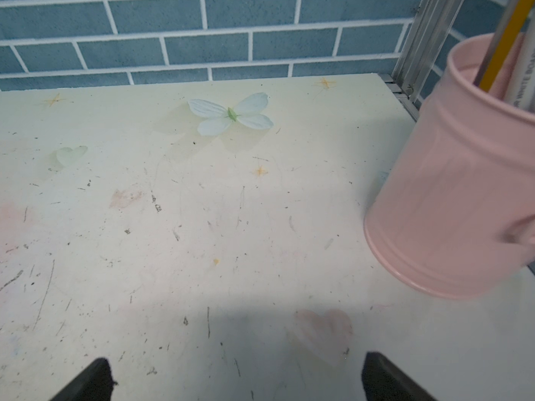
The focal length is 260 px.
To be level with the pink cup, the gripper must still advance 0.049 metres.
The alignment correction needed for the handle in the gripper's frame is 0.130 metres to the right and 0.032 metres up.
For the fingertips to be even with the handle, the arm must advance 0.036 metres.
